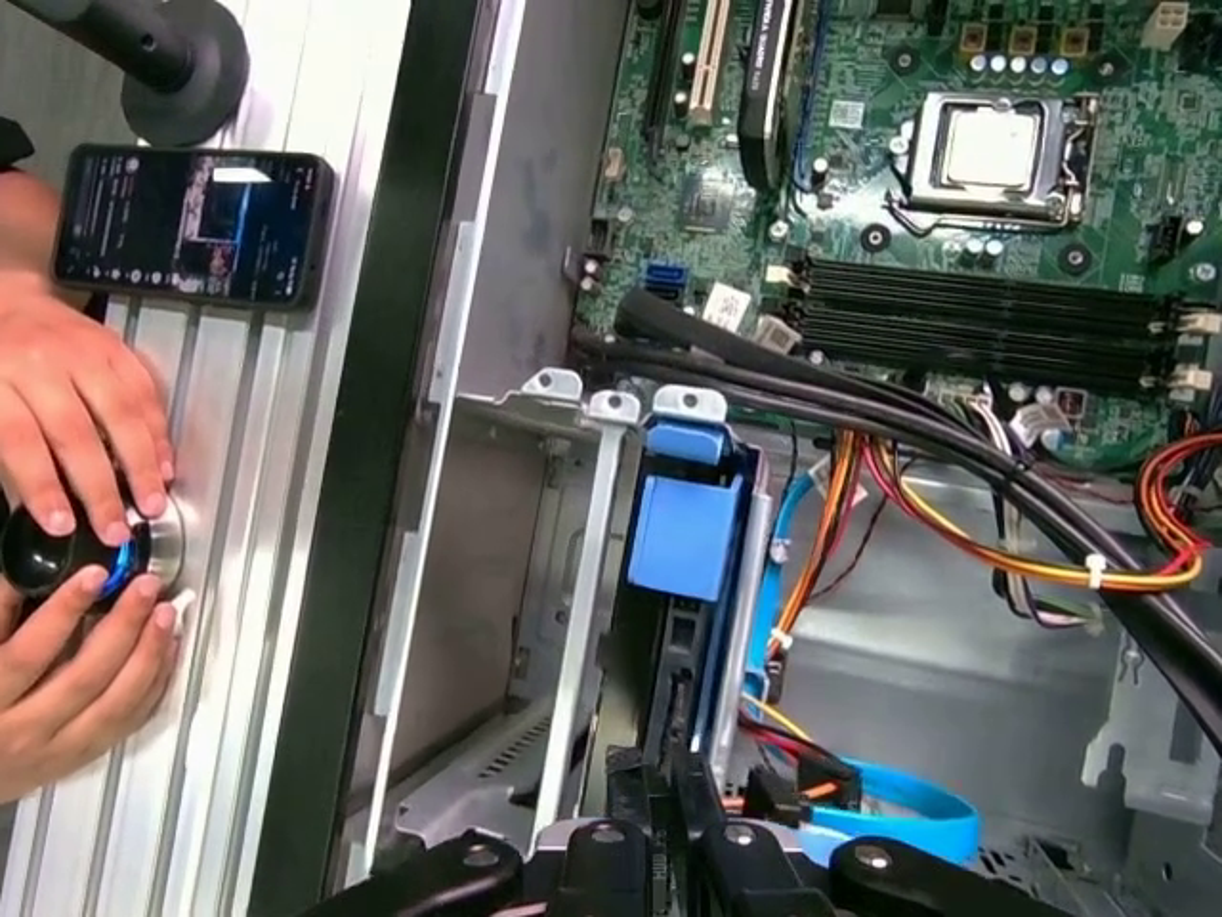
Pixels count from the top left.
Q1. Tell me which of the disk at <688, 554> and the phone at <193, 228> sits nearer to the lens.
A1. The disk.

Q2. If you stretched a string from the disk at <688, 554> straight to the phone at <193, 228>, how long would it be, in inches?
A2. ~13.7 inches

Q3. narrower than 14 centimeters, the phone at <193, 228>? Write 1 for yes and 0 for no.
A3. 1

